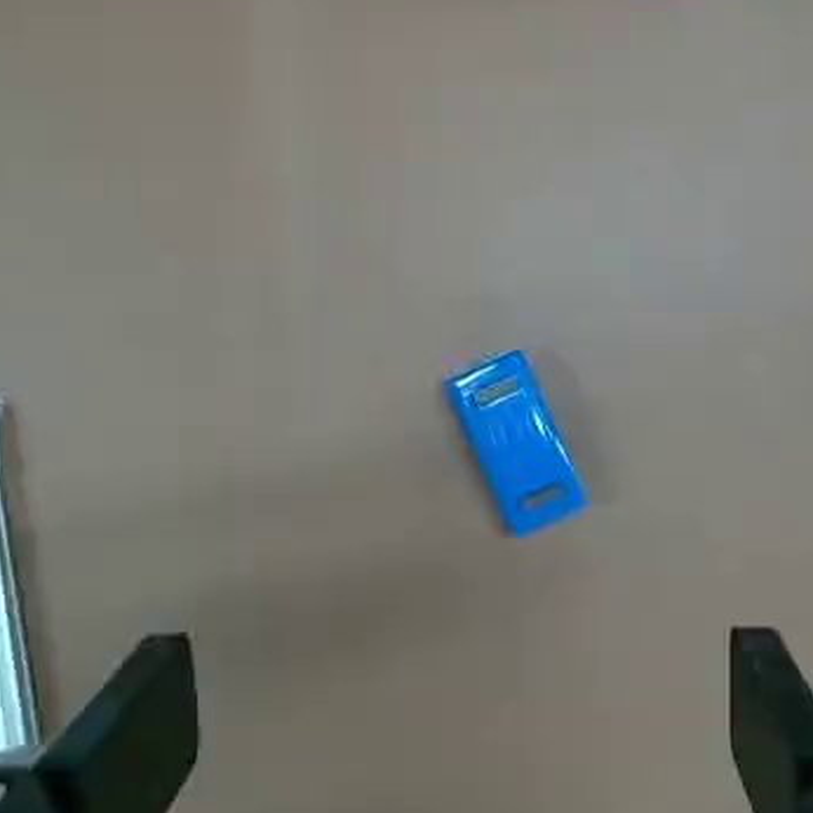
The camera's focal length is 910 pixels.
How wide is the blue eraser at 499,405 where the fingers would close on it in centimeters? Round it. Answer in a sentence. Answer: A gripper closing on the blue eraser at 499,405 needs an opening of about 5 centimeters.
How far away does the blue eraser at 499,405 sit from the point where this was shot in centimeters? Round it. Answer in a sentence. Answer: The scene depth at the blue eraser at 499,405 is 56 centimeters.
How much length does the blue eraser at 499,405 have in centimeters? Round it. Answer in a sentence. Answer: The actual length of the blue eraser at 499,405 is close to 11 centimeters.
